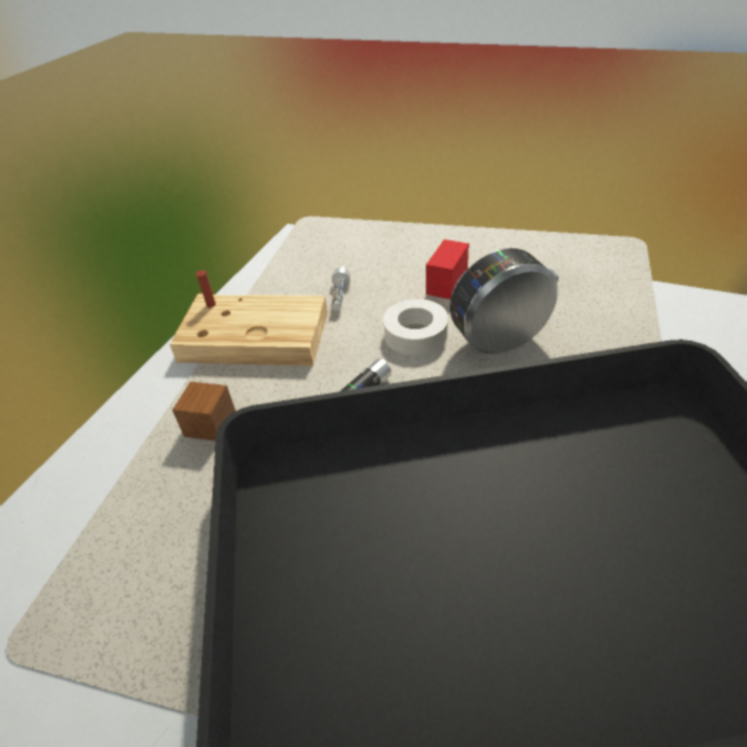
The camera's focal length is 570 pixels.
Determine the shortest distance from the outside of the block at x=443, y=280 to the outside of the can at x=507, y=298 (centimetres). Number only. 5.6
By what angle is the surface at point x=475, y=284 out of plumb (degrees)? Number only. 44
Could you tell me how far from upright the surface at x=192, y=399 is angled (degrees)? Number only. 90
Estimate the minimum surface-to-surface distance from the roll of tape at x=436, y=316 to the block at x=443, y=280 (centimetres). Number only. 3.2
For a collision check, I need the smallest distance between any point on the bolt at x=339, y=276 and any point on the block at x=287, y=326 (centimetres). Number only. 0.4
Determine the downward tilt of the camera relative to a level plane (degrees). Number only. 43
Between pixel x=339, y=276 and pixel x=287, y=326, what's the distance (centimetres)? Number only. 9.3
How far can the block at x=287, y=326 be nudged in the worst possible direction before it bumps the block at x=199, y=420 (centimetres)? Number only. 5.4
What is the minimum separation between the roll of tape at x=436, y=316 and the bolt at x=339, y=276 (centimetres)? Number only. 4.9
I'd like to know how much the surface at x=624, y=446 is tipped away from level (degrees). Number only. 0
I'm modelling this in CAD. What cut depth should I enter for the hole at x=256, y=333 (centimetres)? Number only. 0.3
